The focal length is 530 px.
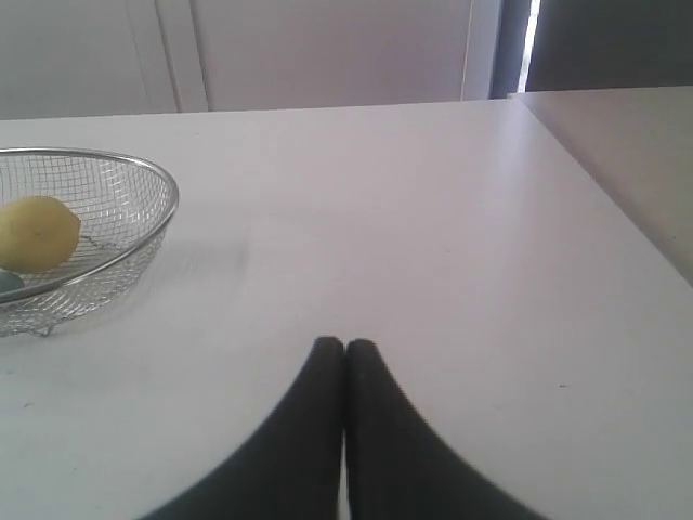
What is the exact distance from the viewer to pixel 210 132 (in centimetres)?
67.0

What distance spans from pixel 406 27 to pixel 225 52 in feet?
1.106

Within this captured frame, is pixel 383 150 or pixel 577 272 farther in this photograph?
pixel 383 150

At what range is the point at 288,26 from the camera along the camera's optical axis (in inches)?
38.08

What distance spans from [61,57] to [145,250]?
763mm

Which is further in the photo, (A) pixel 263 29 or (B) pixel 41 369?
(A) pixel 263 29

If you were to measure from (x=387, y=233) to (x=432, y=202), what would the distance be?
0.068m

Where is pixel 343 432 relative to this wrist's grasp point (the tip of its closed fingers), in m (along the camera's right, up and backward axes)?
(0.000, -0.003, 0.025)

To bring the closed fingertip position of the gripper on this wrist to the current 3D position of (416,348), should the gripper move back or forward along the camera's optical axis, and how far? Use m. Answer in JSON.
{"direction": "forward", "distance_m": 0.223}

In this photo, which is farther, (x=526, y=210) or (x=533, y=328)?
(x=526, y=210)

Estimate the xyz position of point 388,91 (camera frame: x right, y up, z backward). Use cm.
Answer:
(8.6, 28.7, -106.5)

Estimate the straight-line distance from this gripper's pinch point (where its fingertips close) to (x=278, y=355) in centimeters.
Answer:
23.5

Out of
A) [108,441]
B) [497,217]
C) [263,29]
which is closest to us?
[108,441]

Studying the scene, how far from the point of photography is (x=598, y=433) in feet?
0.931

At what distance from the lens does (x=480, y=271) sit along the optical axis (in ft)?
1.330

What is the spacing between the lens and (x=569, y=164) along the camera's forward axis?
0.541m

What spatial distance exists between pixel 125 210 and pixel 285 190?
0.149 metres

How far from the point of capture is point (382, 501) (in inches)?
2.40

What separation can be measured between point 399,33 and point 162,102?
1.527 ft

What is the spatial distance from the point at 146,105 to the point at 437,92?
0.571 metres

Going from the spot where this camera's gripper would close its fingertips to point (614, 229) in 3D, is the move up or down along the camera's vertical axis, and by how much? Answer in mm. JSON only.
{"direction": "up", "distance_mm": 37}

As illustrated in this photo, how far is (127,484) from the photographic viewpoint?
277mm

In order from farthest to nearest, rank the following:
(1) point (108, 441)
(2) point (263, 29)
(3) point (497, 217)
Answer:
(2) point (263, 29), (3) point (497, 217), (1) point (108, 441)

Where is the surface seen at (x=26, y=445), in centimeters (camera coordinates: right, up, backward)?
(-17.7, -11.7, -30.0)

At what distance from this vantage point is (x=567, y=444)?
279 mm

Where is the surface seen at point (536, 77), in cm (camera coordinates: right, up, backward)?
(35.4, 29.3, -99.4)

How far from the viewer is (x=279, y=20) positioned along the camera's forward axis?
959 mm
